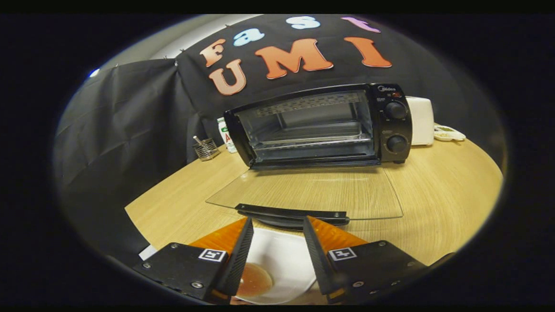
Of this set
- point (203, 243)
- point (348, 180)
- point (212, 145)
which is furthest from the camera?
point (212, 145)

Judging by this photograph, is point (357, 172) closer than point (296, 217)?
No

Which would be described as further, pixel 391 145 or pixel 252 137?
pixel 252 137

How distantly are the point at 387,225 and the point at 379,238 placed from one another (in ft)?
0.083

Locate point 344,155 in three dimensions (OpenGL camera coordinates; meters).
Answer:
(0.141, 0.003, -0.302)

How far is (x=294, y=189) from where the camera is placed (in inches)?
11.52

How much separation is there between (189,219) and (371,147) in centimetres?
42.4

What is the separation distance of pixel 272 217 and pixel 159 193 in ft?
1.826

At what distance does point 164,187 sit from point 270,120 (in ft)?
1.793

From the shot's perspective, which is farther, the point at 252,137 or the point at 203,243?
the point at 252,137

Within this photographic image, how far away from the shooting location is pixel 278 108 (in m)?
0.317

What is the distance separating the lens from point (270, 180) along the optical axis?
1.149 feet

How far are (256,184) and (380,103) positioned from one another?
0.320 m

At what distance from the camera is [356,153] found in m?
0.288

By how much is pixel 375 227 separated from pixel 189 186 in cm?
53.7

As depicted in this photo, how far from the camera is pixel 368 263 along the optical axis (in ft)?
0.160

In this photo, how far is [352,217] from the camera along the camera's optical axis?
0.179 metres

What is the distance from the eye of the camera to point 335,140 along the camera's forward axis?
0.304 metres

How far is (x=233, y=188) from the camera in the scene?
0.359 meters

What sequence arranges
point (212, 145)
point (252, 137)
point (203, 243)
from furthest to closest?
point (212, 145) → point (252, 137) → point (203, 243)

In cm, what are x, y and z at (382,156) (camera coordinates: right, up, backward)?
(19.8, 0.1, -24.1)

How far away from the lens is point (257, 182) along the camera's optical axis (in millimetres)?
356

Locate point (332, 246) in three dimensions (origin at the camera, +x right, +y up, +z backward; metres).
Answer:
(0.038, -0.070, -0.081)
